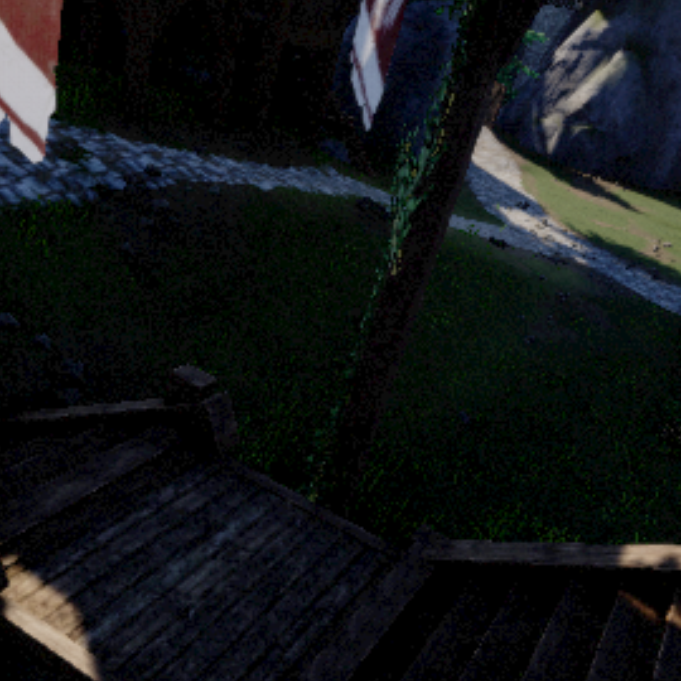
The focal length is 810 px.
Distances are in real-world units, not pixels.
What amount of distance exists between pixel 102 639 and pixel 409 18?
32.4 metres

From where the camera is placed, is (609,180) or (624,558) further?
(609,180)

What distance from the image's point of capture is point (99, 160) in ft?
45.6

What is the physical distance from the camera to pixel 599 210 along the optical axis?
39189mm

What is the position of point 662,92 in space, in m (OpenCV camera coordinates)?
(16.86, -12.68, 47.99)

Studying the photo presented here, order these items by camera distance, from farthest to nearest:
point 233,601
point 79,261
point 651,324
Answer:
1. point 651,324
2. point 79,261
3. point 233,601

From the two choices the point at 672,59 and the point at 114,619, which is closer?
the point at 114,619

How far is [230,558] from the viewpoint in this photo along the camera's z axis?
6.40 m

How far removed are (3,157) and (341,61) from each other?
78.6 feet

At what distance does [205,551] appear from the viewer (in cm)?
640

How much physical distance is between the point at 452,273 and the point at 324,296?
18.4 ft

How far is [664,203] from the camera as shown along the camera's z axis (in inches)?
1749

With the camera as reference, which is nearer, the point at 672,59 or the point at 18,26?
the point at 18,26

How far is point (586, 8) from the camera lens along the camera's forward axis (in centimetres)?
5255

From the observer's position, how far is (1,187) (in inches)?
472

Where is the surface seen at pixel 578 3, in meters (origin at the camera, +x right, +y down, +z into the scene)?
(13.48, -18.92, 52.74)

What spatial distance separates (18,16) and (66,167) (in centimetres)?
1028

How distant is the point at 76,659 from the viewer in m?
4.97

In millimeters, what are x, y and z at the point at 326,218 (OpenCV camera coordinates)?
(-381, -2394, 17509)

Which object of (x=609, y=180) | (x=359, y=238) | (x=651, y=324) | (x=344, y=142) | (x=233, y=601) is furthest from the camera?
(x=609, y=180)

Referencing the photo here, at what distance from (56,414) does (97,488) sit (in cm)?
227

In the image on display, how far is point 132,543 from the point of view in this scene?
6.23m

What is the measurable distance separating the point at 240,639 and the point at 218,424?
97.8 inches
